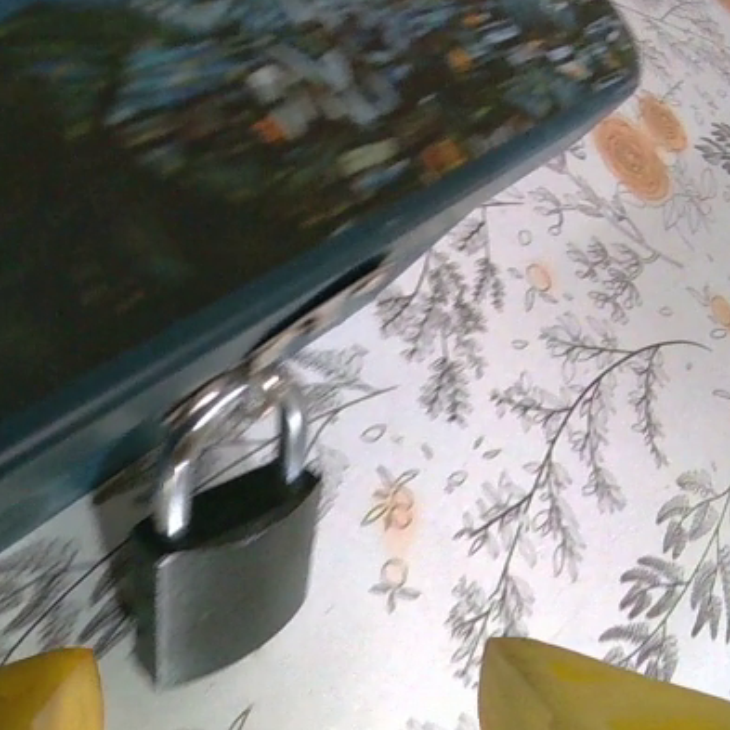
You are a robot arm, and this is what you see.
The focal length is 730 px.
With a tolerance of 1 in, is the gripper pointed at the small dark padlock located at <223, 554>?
Yes.
